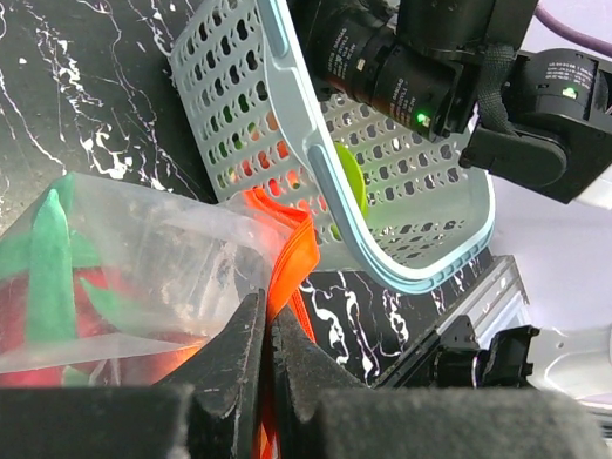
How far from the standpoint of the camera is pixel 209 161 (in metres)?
0.403

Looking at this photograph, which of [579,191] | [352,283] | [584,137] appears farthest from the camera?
[352,283]

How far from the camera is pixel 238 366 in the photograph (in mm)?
86

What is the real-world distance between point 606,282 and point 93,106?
747mm

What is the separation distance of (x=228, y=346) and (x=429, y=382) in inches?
21.31

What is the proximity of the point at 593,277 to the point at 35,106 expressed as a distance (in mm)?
776

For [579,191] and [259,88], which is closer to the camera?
[579,191]

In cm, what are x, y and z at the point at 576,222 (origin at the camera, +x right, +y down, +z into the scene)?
(40.5, -1.0, 71.6)

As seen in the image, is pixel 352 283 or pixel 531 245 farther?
pixel 531 245

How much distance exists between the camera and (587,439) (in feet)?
0.107

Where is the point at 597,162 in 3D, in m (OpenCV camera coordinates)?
(0.160, -0.037, 0.264)

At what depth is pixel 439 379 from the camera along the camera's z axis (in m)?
0.582

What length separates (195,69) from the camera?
379 mm

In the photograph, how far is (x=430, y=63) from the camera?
0.927 feet

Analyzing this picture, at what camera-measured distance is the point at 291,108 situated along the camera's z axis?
0.298 metres

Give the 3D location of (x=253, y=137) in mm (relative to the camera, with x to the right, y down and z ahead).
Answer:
(-40, -69, 349)

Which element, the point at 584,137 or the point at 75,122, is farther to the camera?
the point at 75,122

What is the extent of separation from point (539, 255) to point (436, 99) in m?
0.585

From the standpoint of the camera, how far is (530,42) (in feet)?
2.184

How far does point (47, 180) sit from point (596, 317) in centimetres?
79.9

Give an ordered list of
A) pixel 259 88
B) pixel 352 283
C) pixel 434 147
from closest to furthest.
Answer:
1. pixel 259 88
2. pixel 434 147
3. pixel 352 283

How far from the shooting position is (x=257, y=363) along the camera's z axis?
91mm

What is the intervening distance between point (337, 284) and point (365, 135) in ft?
0.535
